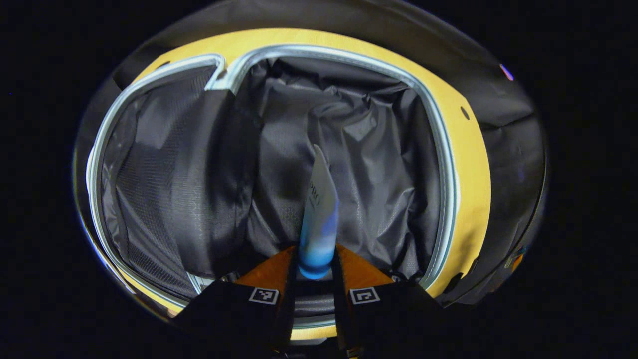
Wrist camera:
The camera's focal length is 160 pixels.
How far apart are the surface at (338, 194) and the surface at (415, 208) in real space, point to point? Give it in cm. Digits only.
9.9
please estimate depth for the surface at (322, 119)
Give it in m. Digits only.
0.160
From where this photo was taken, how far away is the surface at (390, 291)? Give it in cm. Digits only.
5.8
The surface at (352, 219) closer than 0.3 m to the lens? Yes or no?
yes
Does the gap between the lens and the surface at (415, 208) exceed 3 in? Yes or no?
yes
